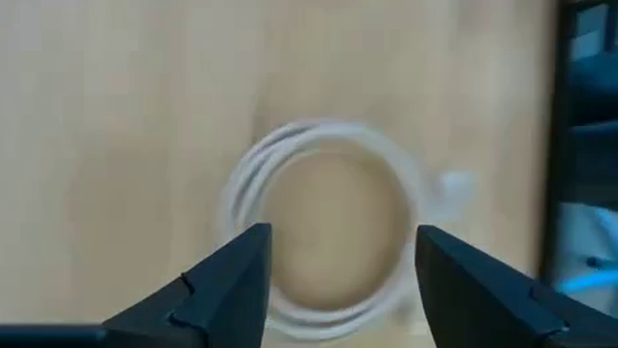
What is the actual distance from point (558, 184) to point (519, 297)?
1.105 feet

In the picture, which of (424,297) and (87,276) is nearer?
(424,297)

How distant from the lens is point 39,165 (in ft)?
0.753

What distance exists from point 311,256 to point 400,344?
0.100 m

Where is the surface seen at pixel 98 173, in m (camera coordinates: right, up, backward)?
(-0.118, 0.000, -0.240)

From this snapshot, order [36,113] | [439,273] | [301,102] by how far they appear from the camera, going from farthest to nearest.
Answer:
[301,102]
[36,113]
[439,273]

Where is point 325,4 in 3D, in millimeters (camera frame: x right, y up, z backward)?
(11, 112, -286)

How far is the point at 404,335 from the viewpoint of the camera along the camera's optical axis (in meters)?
0.318

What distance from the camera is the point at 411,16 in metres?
0.310

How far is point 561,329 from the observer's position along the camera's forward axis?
2.33 inches

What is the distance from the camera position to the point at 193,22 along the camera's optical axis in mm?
256

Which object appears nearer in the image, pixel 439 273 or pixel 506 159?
pixel 439 273

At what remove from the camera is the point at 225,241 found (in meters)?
0.267

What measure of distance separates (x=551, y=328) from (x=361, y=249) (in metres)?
0.245

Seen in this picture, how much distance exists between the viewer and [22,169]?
0.744 feet

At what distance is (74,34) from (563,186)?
36.9 cm

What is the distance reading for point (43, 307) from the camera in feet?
0.764

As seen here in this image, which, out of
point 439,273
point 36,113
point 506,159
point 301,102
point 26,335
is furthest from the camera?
point 506,159

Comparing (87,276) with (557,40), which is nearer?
(87,276)

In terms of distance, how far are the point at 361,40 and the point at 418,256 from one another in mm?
222

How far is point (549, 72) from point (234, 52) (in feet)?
0.865

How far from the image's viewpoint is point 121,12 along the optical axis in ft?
0.791

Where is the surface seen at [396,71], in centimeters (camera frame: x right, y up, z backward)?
(6.2, 7.3, -30.7)
